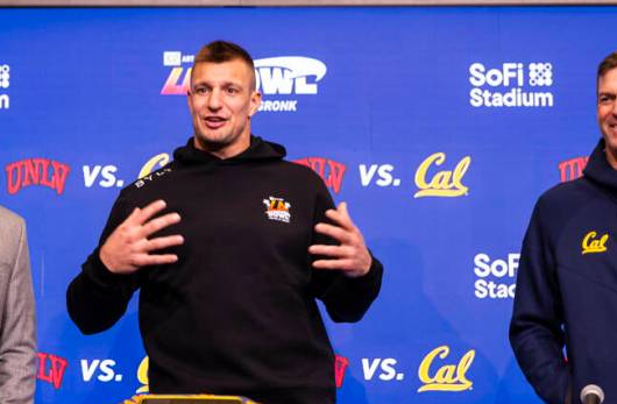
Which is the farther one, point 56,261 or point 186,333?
point 56,261

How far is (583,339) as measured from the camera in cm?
368

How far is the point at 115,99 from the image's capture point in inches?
215

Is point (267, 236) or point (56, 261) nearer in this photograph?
point (267, 236)

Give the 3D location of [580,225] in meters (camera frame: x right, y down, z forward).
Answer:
(0.77, 0.07, 3.81)

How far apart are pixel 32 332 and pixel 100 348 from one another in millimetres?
1323

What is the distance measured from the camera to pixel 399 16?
217 inches

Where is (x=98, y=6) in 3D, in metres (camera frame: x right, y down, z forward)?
(-0.87, -0.81, 5.48)

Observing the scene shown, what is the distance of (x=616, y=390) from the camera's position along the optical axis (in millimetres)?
3601

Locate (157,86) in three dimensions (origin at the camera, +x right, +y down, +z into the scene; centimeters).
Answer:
(-62, -47, 546)

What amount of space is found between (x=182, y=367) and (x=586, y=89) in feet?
8.66

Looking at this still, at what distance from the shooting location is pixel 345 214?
355 cm

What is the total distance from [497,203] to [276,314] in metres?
2.10

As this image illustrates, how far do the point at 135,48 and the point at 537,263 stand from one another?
226 centimetres

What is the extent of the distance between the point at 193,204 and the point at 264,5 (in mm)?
1973

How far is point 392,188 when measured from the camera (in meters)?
5.44

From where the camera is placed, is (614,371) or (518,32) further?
(518,32)

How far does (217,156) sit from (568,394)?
118 cm

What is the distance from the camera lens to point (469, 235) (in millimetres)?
5431

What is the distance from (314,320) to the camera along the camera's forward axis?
3693 mm

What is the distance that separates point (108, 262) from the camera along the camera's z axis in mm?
3483
